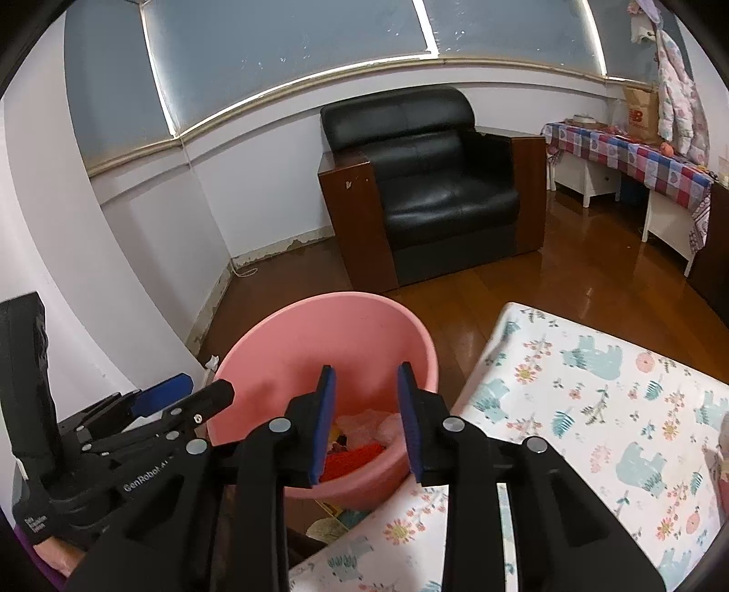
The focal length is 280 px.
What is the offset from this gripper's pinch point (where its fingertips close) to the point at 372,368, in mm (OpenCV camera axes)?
(8, 55, 238)

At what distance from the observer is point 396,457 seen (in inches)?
6.50

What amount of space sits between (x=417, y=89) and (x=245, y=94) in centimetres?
96.5

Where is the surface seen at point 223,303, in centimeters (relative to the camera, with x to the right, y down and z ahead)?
(-82.6, 1.6, 148.0)

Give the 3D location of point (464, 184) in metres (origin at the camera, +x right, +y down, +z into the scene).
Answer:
(0.411, -0.480, 1.044)

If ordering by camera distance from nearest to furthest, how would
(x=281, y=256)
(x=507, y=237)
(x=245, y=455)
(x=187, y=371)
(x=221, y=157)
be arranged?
(x=245, y=455)
(x=187, y=371)
(x=507, y=237)
(x=221, y=157)
(x=281, y=256)

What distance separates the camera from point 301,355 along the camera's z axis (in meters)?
0.35

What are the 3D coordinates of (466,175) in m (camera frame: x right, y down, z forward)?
(0.462, -0.574, 1.137)

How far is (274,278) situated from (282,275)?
49 mm

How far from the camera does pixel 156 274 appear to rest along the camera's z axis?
101.0 centimetres

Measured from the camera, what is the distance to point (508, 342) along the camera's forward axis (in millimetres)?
243

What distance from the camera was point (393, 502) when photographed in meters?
0.16

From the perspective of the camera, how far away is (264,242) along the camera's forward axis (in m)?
1.77

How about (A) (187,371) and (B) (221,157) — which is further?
(B) (221,157)

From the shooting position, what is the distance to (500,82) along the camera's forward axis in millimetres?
1214

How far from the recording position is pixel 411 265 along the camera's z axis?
1.10 meters

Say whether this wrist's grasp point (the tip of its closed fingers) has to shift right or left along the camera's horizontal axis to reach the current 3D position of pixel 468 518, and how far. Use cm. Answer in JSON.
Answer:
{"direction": "right", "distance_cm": 2.1}

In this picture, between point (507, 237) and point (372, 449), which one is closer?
point (372, 449)

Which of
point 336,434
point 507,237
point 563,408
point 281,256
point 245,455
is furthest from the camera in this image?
point 281,256

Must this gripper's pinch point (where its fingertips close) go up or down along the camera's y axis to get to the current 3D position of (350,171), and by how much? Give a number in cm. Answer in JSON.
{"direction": "up", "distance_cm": 45.8}

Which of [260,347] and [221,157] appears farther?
[221,157]

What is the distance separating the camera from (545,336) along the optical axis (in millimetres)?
234

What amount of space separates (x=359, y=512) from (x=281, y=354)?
0.25 m

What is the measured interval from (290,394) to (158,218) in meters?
1.26

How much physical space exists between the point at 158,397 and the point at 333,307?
0.22m

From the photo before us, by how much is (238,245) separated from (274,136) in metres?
0.77

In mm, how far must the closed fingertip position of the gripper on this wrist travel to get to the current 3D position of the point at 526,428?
153
